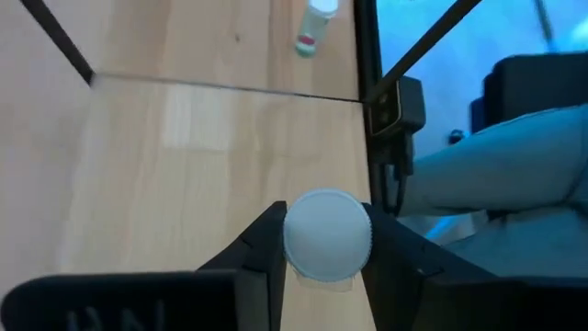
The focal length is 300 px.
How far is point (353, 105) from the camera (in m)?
0.25
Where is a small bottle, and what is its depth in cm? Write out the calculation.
Position in the image: (310, 18)
Edges: (302, 21), (325, 30)
Span in the image = √((325 - 302)² + (30 - 21)²) = 25 px
Actual span ≈ 2.3 cm
Depth = focal length × actual span / span in the image = 300 × 2.3 / 25 = 27.6 cm
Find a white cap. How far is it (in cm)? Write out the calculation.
Position in the image: (327, 224)
Edges: (327, 188), (327, 281)
Span in the image = 281 - 188 = 93 px
Actual span ≈ 2.7 cm
Depth = focal length × actual span / span in the image = 300 × 2.7 / 93 = 8.7 cm
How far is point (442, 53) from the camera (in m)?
1.49
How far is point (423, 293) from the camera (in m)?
0.06
